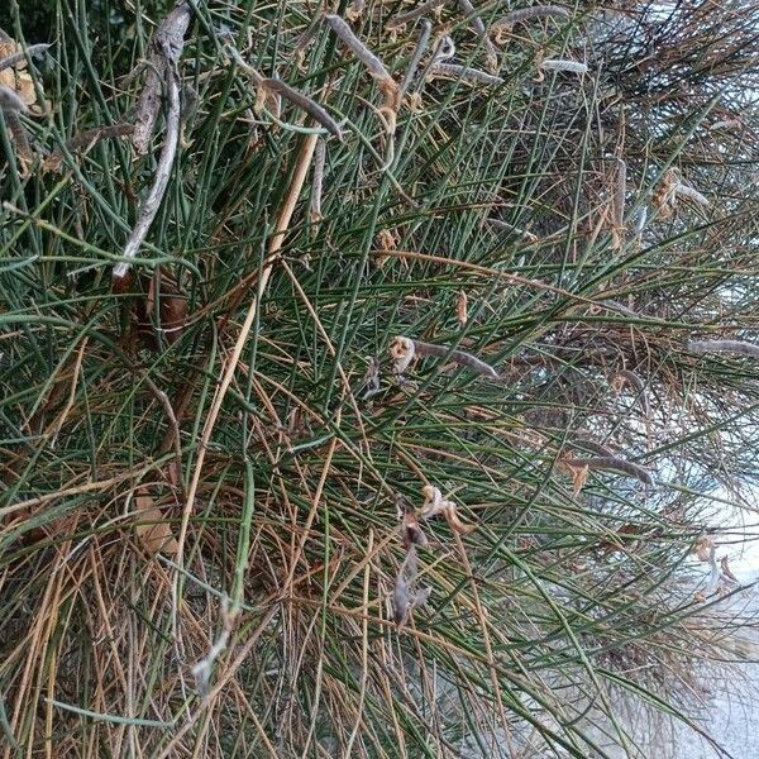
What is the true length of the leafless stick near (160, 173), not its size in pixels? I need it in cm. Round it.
10
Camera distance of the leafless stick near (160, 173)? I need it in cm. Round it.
47
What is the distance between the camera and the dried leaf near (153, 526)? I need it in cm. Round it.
61
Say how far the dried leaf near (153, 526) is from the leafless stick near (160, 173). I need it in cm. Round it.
20
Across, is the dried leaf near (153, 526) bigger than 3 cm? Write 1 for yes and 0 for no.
0
